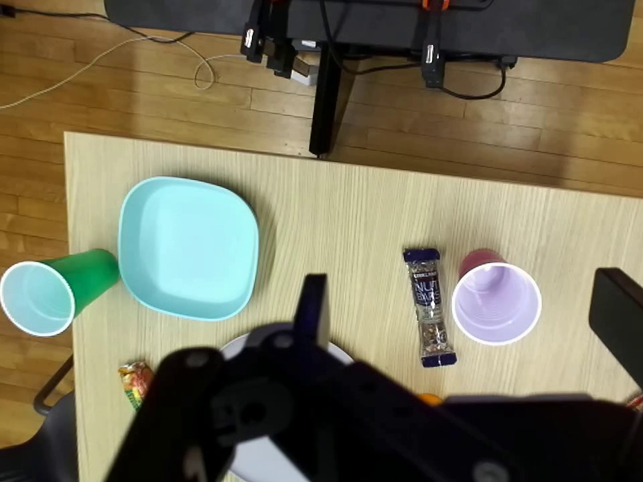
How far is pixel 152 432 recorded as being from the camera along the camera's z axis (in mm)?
91

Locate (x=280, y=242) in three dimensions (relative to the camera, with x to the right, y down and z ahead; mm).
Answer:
(-52, 2, 659)

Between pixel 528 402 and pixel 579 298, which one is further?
pixel 579 298

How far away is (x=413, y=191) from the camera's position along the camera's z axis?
612 millimetres

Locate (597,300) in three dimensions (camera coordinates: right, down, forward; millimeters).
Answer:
(89, 19, 151)

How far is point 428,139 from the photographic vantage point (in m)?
1.35

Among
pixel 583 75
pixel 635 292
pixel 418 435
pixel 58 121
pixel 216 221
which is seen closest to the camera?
pixel 418 435

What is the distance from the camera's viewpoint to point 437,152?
135.6 cm

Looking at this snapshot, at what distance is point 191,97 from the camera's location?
140.2cm

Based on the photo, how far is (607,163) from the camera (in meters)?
1.28

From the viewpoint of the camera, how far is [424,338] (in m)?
0.63

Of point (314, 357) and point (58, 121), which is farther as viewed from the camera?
point (58, 121)

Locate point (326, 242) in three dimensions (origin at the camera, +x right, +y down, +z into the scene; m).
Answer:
(0.007, 0.002, 0.647)

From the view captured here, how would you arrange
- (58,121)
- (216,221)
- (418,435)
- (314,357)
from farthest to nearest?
(58,121) → (216,221) → (314,357) → (418,435)

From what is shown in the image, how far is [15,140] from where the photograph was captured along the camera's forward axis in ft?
5.01

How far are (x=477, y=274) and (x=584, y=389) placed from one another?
21.5 centimetres

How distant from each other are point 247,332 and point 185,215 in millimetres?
180

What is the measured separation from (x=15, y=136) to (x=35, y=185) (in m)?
0.14

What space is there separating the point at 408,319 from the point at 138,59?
3.765 ft

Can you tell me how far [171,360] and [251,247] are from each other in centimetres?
55.6

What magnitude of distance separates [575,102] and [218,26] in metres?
0.93

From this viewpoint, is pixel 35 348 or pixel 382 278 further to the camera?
pixel 35 348

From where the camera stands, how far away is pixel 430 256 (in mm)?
613
